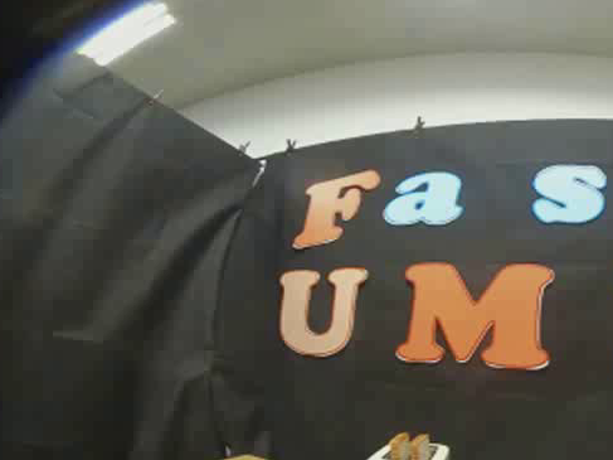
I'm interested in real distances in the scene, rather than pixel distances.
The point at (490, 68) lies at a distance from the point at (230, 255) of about 1.561 m.
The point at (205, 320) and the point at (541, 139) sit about 1.113 m from each other.
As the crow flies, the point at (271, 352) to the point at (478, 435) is 0.634 m.
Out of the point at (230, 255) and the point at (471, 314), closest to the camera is the point at (471, 314).
